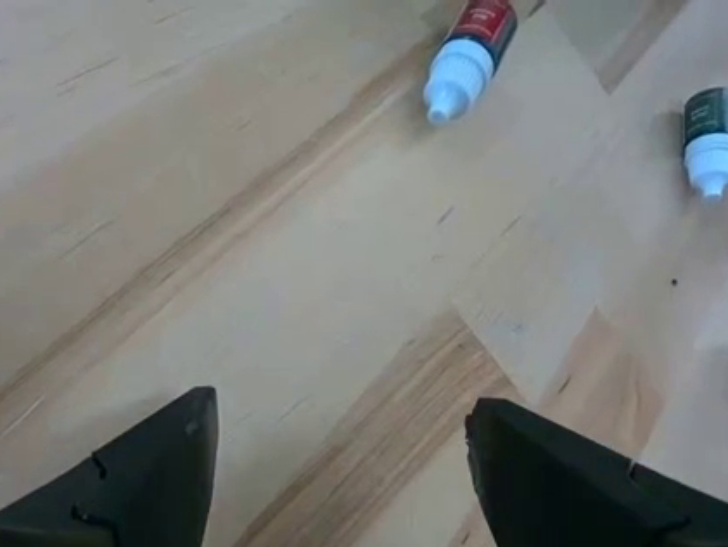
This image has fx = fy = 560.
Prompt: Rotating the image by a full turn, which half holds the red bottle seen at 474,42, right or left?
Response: Right

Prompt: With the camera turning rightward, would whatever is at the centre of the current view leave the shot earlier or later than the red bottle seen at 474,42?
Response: Earlier

